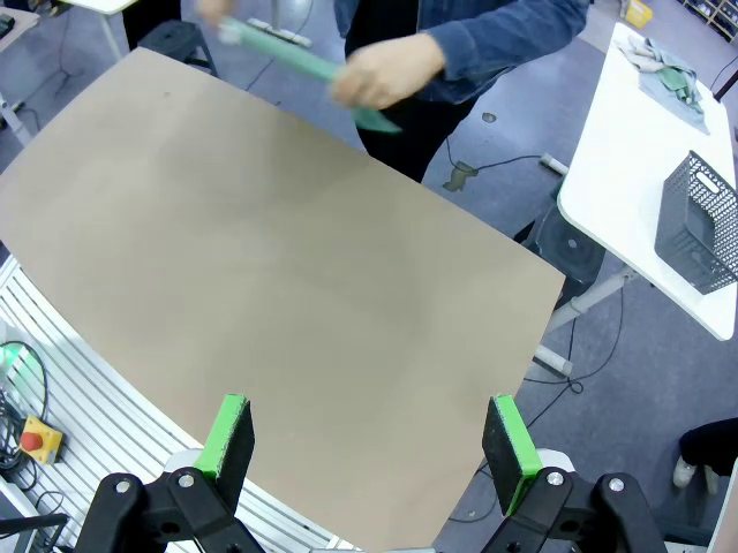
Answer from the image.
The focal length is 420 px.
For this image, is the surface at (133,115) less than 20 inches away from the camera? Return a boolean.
False
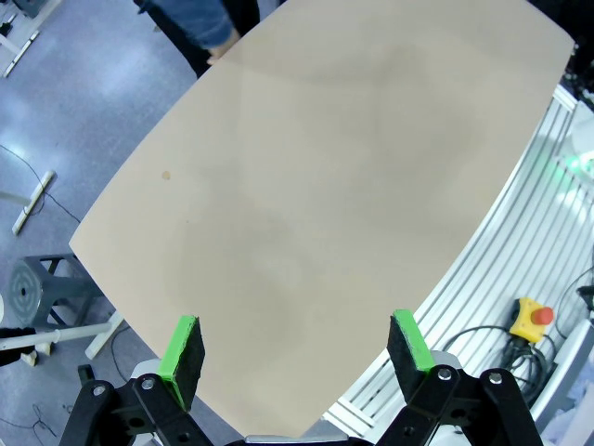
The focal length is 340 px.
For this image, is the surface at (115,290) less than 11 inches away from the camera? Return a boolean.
False
